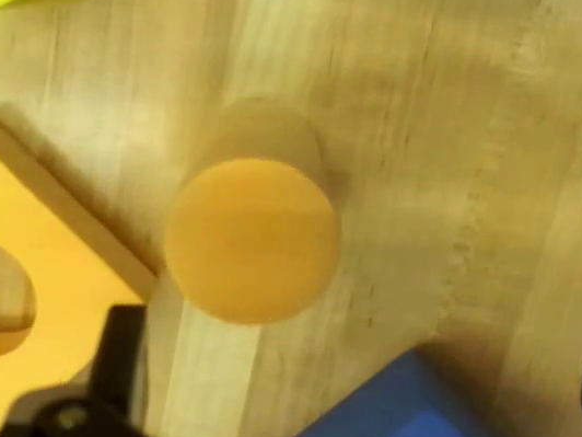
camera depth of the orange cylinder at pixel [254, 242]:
17.0 centimetres
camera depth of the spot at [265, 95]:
23.9 centimetres
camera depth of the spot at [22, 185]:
22.3 centimetres
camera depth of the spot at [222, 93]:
23.9 centimetres
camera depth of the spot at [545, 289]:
25.7 centimetres
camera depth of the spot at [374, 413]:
24.5 centimetres
